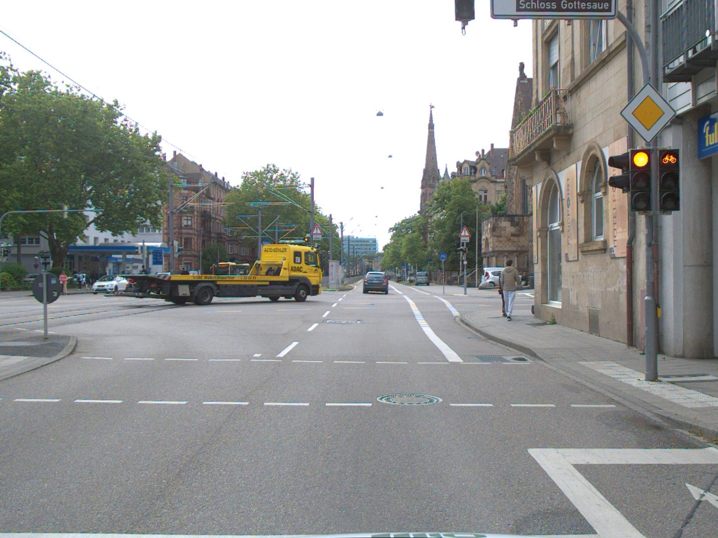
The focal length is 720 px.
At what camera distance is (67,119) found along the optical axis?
66.6 m

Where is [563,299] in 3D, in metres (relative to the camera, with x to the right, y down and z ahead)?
(5.28, 0.76, 18.46)

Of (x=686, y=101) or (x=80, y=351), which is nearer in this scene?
(x=686, y=101)

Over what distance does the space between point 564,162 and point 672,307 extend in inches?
269

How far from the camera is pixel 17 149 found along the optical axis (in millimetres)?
72080

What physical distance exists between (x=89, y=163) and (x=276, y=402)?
2697 inches

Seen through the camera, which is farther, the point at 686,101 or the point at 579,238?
the point at 579,238

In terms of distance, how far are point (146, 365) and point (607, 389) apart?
6906 mm

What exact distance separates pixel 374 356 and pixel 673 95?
22.3 feet

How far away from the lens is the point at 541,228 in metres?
20.9

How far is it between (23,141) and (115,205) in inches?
412

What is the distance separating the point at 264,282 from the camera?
33299mm

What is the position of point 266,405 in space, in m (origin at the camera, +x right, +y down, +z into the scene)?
(-1.04, 1.46, 8.18)

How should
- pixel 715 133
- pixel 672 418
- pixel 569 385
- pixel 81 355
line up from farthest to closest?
pixel 81 355 → pixel 715 133 → pixel 569 385 → pixel 672 418

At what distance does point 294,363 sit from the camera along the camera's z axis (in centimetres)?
1179

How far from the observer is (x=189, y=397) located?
8.44 metres

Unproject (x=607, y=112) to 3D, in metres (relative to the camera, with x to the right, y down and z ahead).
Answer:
(5.18, -3.11, 14.89)

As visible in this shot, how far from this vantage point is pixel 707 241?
11865 millimetres

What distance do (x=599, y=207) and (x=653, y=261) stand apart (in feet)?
14.0

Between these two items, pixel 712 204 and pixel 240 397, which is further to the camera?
pixel 712 204

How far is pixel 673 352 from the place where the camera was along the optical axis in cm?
1218

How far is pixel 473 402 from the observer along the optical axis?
8.27 metres

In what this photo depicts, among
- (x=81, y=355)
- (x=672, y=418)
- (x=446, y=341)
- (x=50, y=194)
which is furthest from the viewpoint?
(x=50, y=194)
